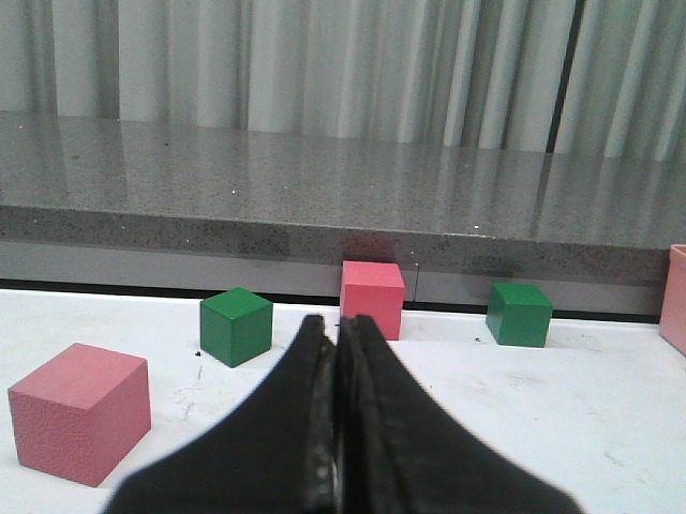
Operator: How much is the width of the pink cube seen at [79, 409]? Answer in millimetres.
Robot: 94 mm
